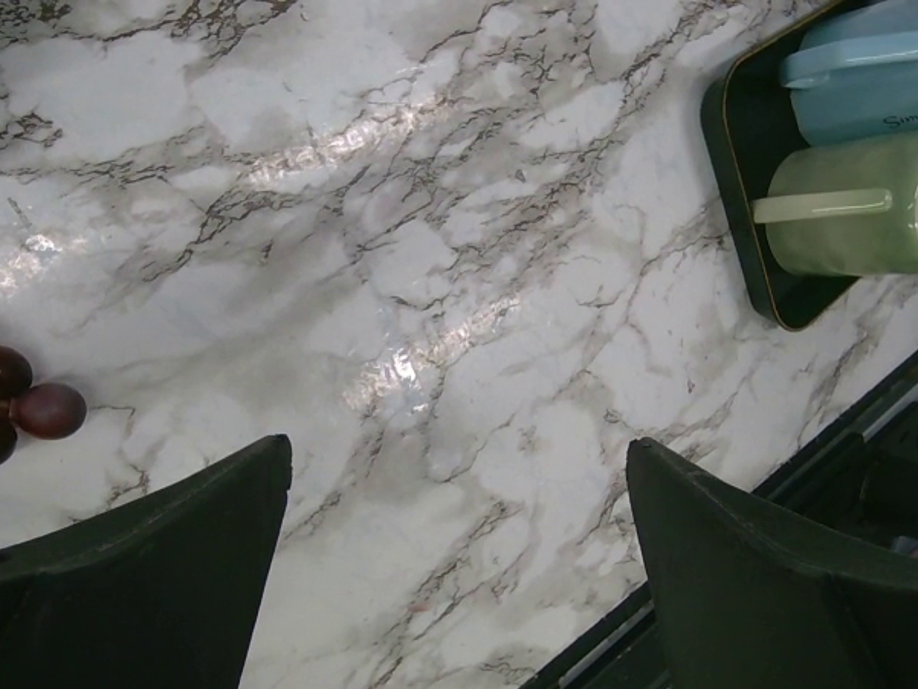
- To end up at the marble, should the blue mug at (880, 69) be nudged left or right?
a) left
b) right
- a) left
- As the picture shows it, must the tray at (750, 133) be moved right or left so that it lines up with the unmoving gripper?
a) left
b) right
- a) left
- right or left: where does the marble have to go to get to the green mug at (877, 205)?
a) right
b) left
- a) right
